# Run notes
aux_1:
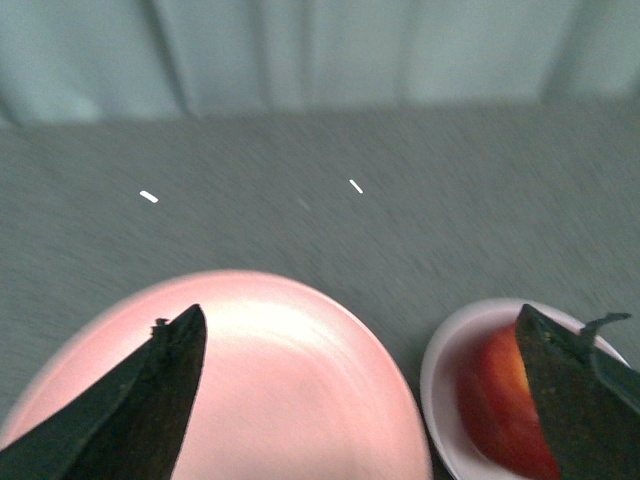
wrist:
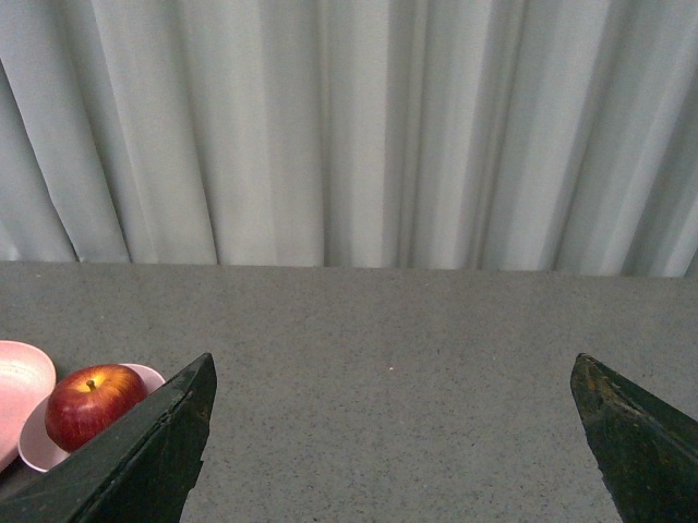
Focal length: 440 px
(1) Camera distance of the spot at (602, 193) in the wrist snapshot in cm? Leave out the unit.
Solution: 67
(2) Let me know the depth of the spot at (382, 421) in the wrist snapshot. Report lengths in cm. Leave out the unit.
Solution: 44
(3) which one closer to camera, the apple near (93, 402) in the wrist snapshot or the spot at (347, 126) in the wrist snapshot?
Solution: apple near (93, 402) in the wrist snapshot
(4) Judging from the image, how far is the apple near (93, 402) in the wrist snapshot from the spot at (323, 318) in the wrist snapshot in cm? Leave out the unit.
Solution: 29
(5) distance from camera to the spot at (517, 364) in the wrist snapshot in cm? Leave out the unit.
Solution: 51
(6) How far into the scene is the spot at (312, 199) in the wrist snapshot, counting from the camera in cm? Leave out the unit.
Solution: 66
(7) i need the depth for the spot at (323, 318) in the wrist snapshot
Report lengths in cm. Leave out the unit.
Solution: 58
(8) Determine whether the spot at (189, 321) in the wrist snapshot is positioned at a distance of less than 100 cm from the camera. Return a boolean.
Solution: true
